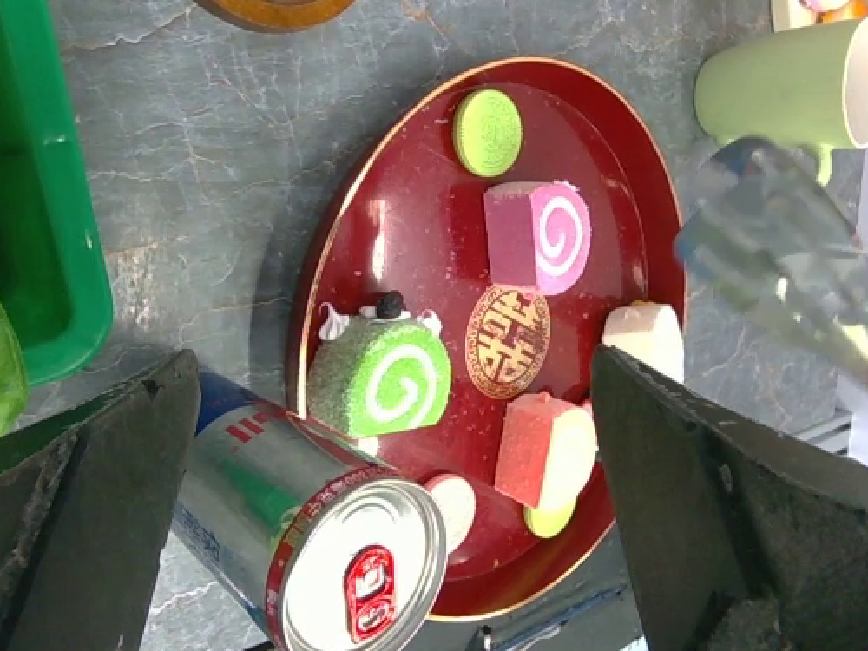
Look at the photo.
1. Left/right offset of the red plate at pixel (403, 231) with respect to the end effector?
Something like 0.4 cm to the right.
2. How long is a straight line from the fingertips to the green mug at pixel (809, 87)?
The gap is 39.8 cm.
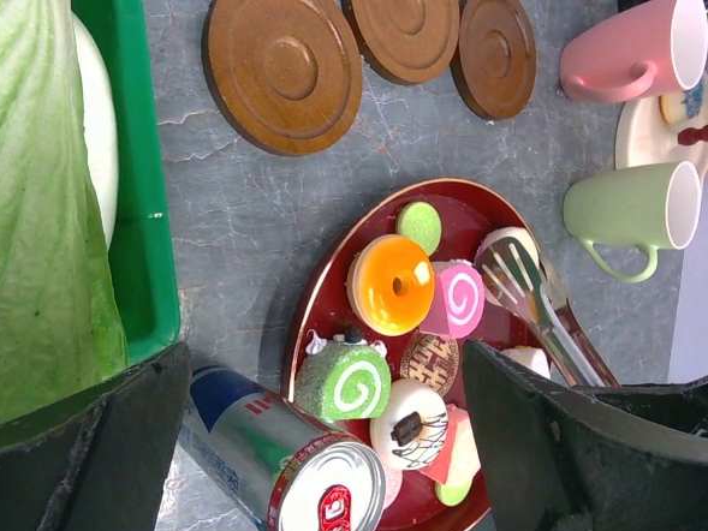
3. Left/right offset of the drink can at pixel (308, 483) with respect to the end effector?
Something like 0.6 cm to the left.
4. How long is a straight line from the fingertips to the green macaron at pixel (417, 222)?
The gap is 23.2 cm.
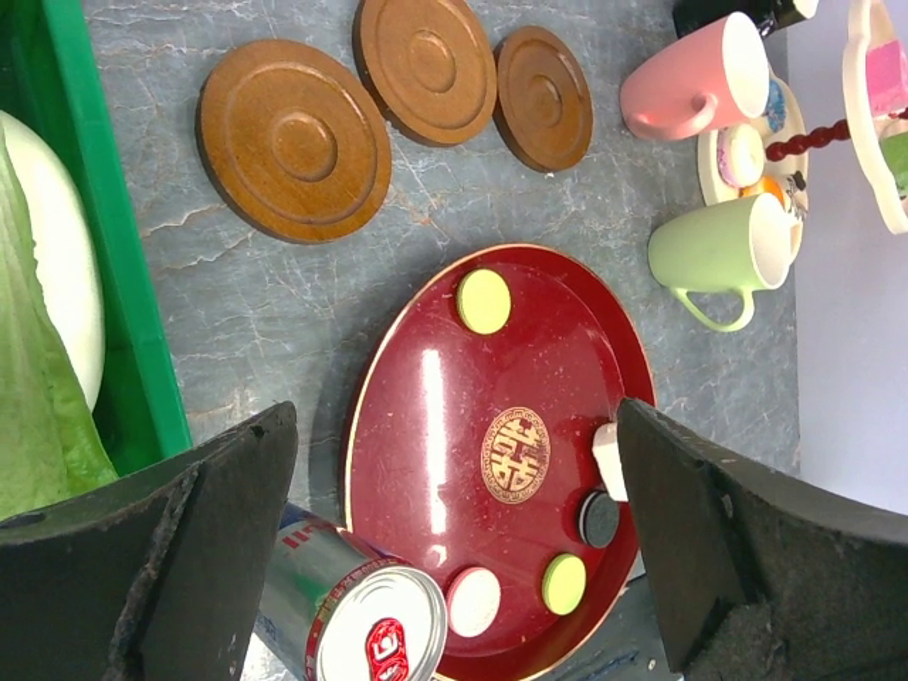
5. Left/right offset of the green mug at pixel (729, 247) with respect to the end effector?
Something like 22.5 cm to the right.
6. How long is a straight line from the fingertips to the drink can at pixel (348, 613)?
The gap is 8.3 cm.
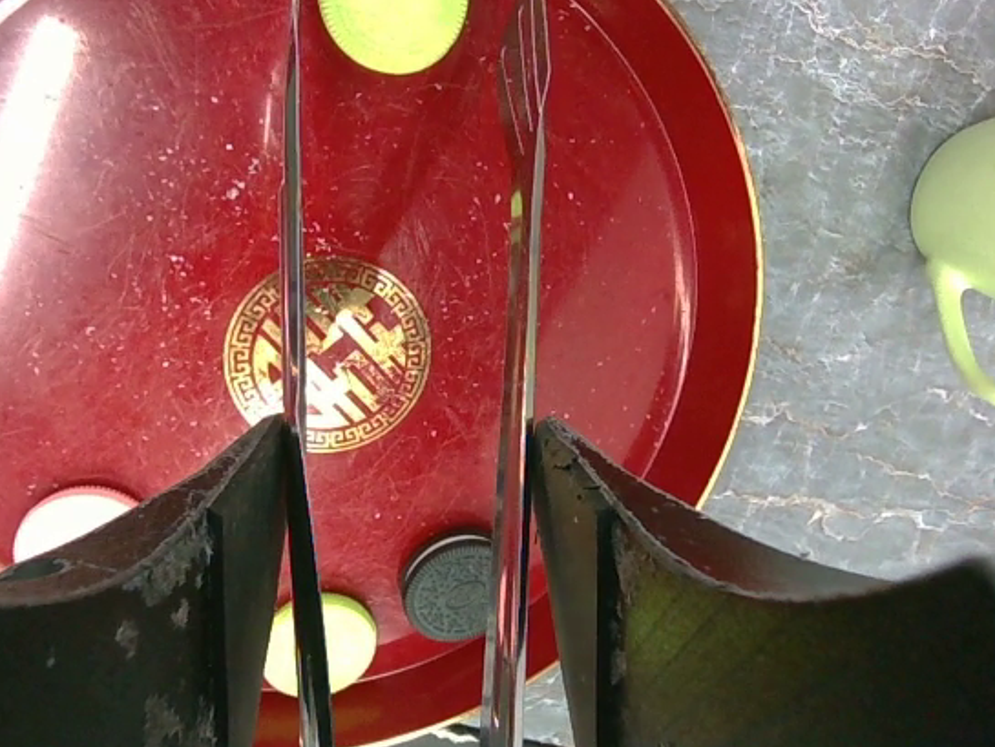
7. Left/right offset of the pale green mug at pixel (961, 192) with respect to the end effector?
Something like 20.5 cm to the right.
